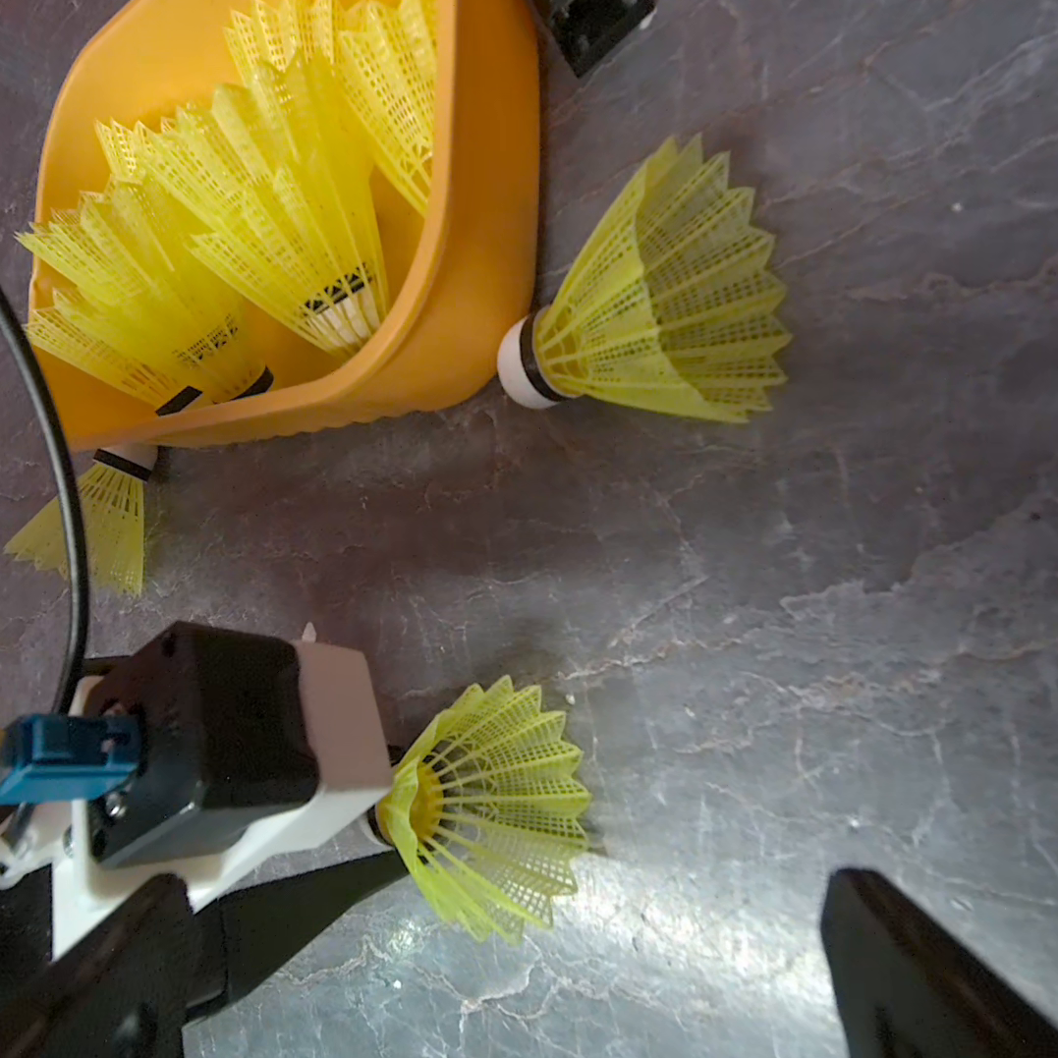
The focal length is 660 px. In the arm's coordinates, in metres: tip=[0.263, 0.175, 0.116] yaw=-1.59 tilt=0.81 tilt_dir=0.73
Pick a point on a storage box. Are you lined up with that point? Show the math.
Storage box: pixel (483, 267)
Spot straight below the gripper: (735, 771)
Offset right in the picture ≈ -0.051 m
Offset up in the picture ≈ 0.128 m
Picture right, in the arm's axes = (cos(yaw), sin(yaw)) = (cos(-1.59), sin(-1.59)) = (-0.019, -1.000)
Picture up, in the arm's axes = (-sin(yaw), cos(yaw)) = (1.000, -0.019)
Move = offset right × picture right + offset up × picture up = -0.051 × (-0.019, -1.000) + 0.128 × (1.000, -0.019) = (0.129, 0.049) m
Goal = tip + move = (0.263, 0.175) + (0.129, 0.049) = (0.392, 0.224) m
Distance to move = √(0.129² + 0.049²) = 0.138 m
Lined up (within 0.02 m)? 0.138 ≥ 0.02, so no
